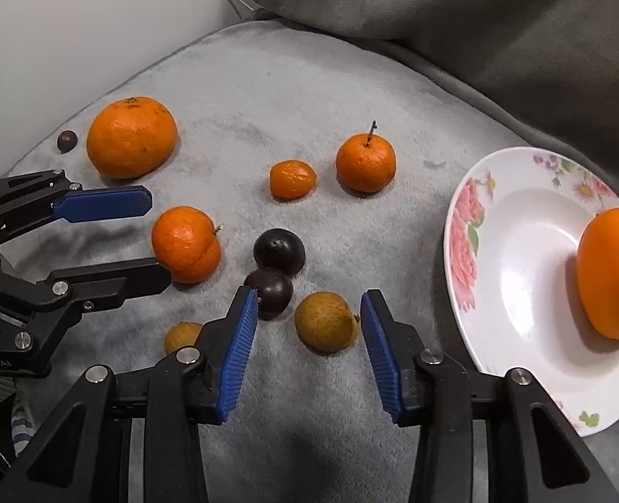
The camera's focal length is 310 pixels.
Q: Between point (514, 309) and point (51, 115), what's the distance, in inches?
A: Roughly 18.7 inches.
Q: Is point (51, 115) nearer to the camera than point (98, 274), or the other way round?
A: Point (98, 274).
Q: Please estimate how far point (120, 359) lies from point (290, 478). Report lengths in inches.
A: Roughly 4.2 inches.
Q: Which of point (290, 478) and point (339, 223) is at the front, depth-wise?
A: Point (290, 478).
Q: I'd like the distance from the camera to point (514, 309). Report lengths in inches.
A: Roughly 5.6 inches.
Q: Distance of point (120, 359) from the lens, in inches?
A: Roughly 5.5 inches.
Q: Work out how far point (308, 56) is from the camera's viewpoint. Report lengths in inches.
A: Roughly 10.7 inches.
